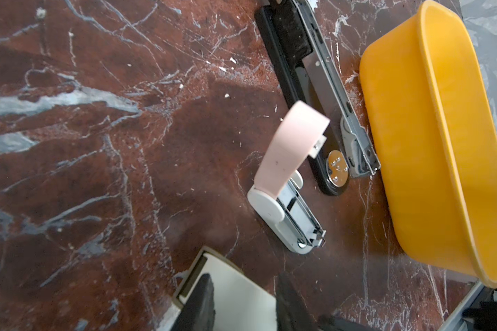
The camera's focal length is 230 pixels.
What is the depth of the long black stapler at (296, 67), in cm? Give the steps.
Physical span ≈ 4.2 cm
Opposite edges: (276, 76), (330, 54)
Span in pixels = √((330 - 276)² + (76 - 54)²) = 58 px
Distance = focal length · physical span / span in pixels = 230 · 4.2 / 58 = 16.7 cm
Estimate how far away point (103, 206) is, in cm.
11.0
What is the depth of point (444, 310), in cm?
28.3
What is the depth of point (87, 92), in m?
0.113
